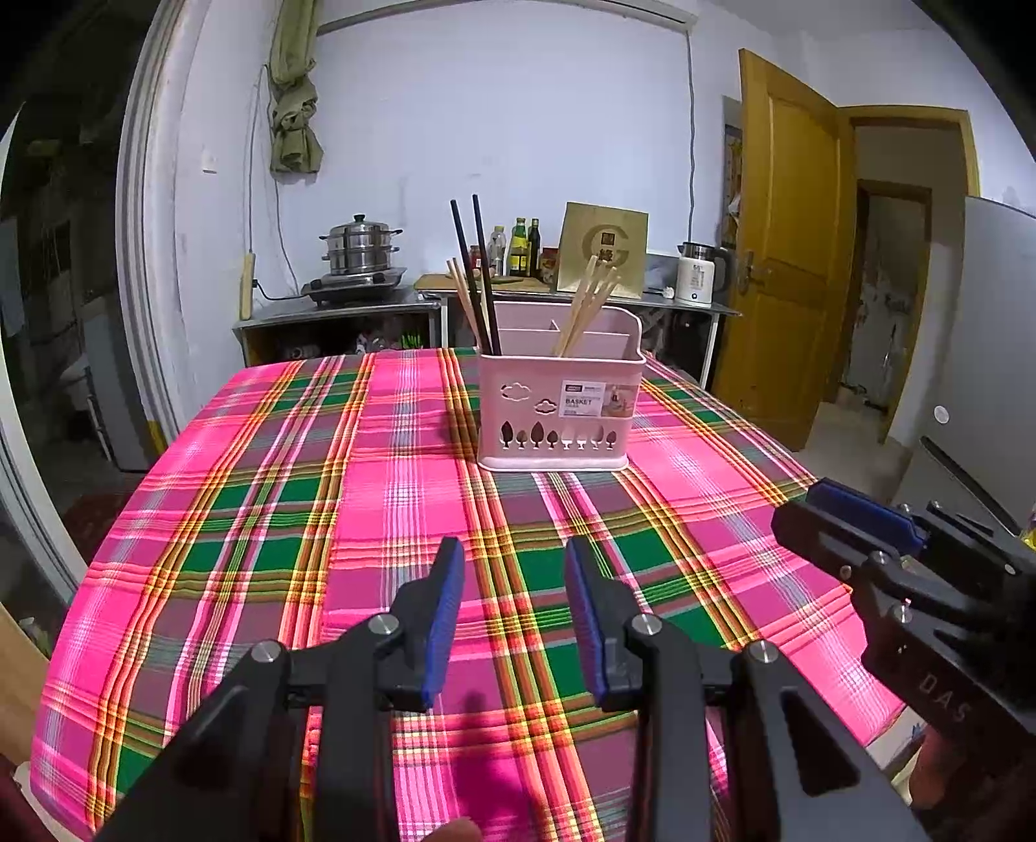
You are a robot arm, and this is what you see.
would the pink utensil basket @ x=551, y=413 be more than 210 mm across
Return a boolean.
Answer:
false
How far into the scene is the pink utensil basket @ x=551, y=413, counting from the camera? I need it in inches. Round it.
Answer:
~14 in
